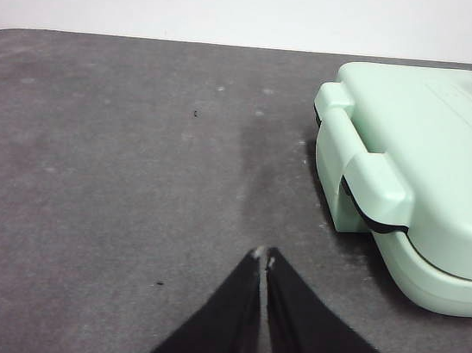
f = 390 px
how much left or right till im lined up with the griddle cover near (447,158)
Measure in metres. right 0.112
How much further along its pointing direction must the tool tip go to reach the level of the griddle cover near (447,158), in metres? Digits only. 0.123
